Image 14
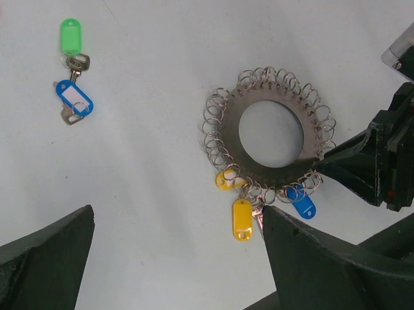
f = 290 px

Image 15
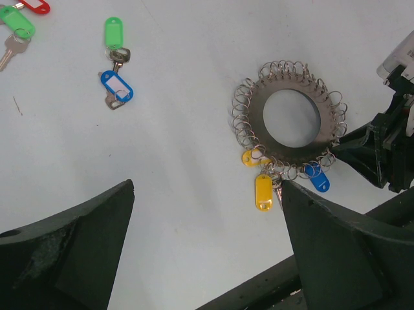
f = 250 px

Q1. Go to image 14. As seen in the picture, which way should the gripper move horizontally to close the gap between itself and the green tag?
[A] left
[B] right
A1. A

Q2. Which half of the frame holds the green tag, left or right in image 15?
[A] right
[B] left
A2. B

